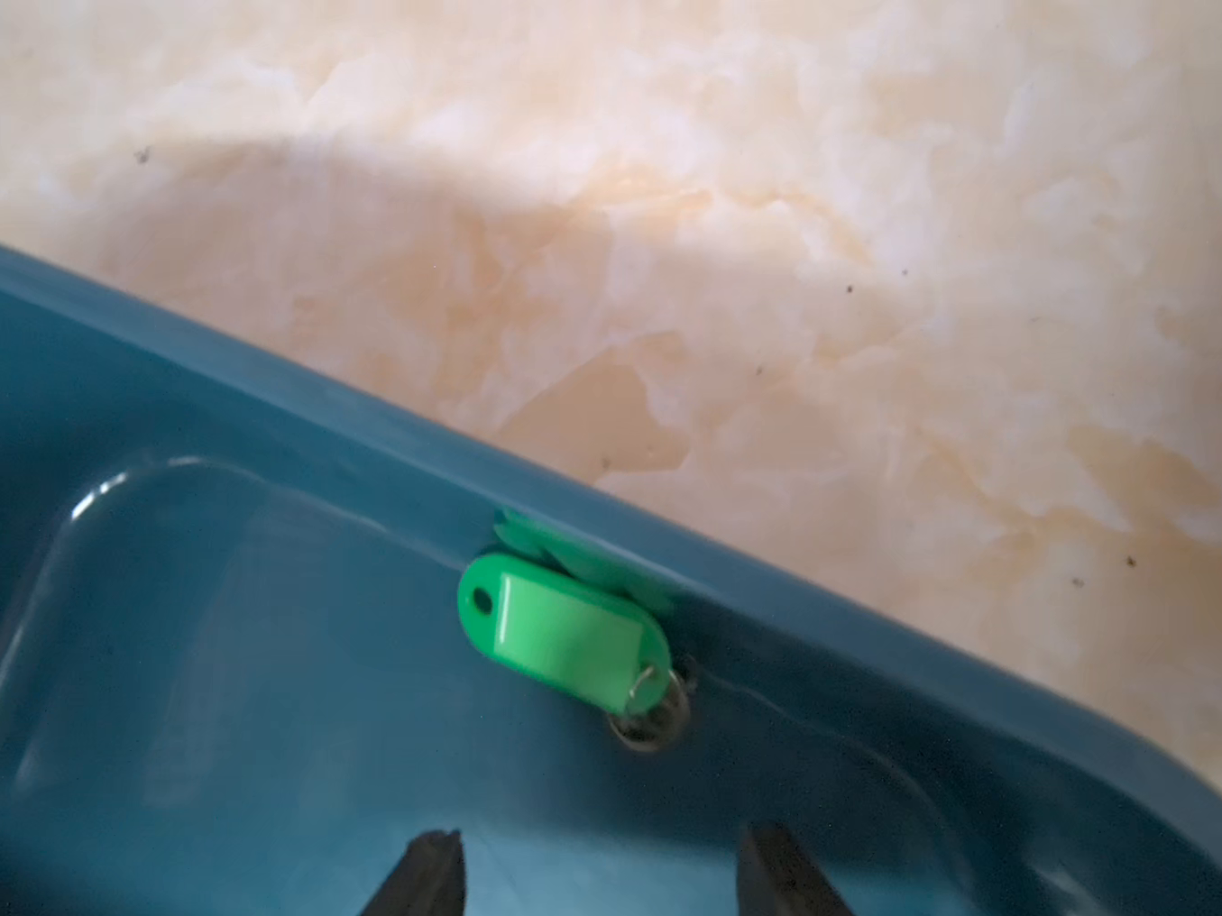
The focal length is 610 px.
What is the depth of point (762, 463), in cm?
13.4
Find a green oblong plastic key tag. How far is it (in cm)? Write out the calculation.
Pixel: (573, 636)
Opposite edges: (459, 585), (668, 678)
Size in the image = √((668 − 459)² + (678 − 585)²) = 229 px
Real size ≈ 4.4 cm
Depth = focal length × real size / size in the image = 610 × 4.4 / 229 = 11.7 cm
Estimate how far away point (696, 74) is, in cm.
14.6
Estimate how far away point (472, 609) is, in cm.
12.0
